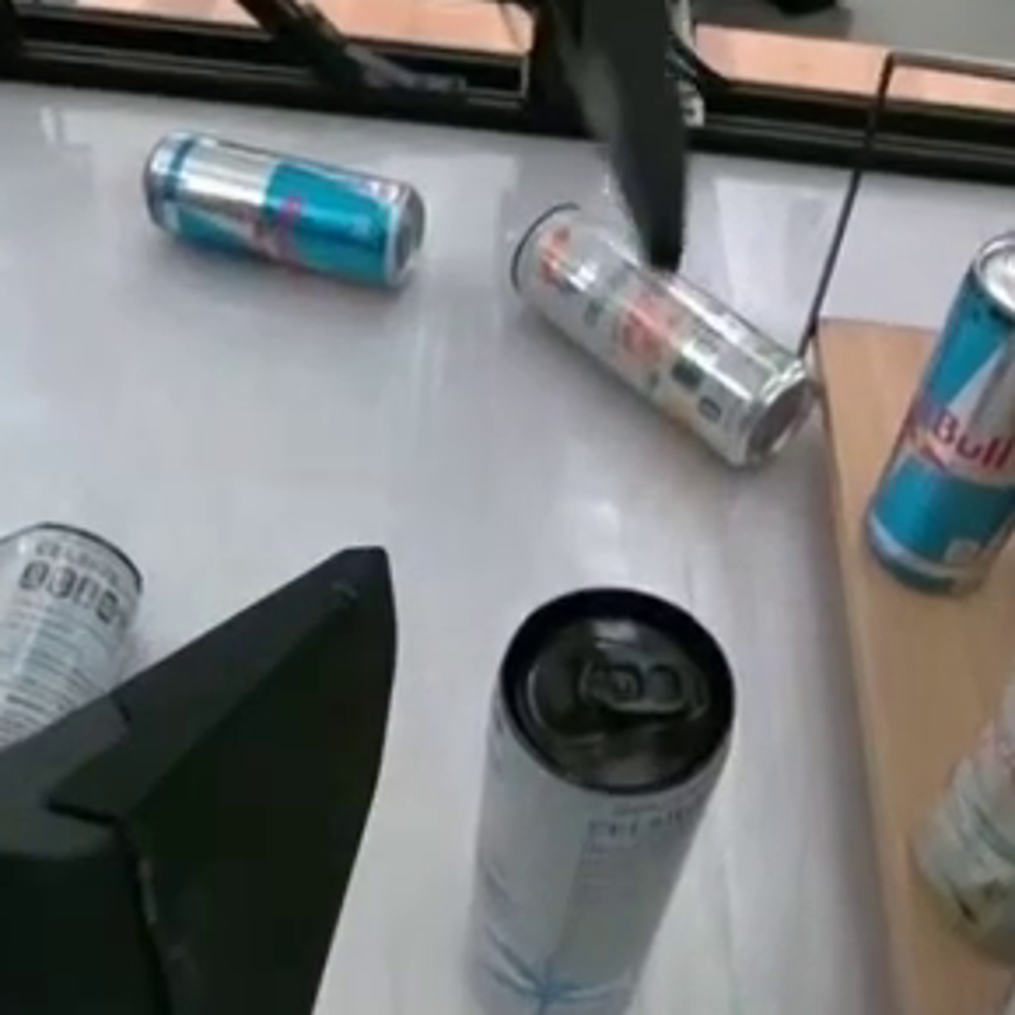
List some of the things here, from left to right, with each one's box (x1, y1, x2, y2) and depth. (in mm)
- blue silver can: [144, 133, 427, 287], 566 mm
- white can: [511, 206, 816, 466], 514 mm

